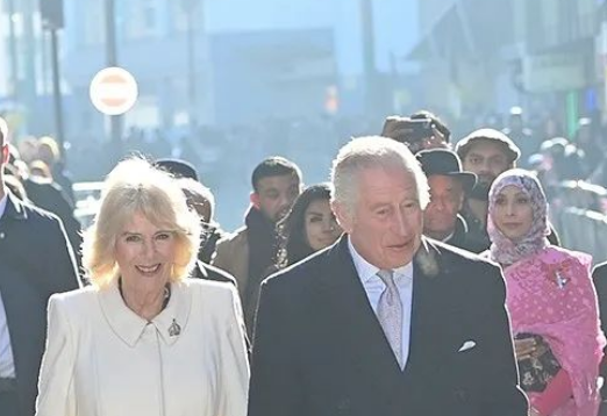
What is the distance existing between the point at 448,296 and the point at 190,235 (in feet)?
4.05

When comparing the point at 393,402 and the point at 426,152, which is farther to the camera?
the point at 426,152

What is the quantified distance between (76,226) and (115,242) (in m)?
18.5

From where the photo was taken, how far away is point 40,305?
1695cm

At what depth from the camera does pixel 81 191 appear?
63.4 meters

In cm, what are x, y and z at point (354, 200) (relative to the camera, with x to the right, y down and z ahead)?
(14, -2, 1098)

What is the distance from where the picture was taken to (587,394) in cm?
1521

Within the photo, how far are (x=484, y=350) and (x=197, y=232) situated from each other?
1.37 m

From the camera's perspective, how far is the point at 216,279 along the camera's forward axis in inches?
634

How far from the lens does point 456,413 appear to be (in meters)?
10.8

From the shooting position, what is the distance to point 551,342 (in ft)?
49.9

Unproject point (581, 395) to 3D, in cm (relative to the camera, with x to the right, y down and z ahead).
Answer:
(105, 71, 1517)

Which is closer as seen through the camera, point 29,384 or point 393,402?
point 393,402

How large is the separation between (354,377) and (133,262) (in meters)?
1.23

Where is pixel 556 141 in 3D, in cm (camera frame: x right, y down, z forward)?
(358, -95, 5720)

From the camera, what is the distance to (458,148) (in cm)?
2014

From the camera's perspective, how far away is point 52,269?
56.2ft

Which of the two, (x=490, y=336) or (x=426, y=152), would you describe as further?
(x=426, y=152)

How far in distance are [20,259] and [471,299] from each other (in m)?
6.21

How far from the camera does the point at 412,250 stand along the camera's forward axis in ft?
36.2

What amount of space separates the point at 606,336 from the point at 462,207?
93 cm
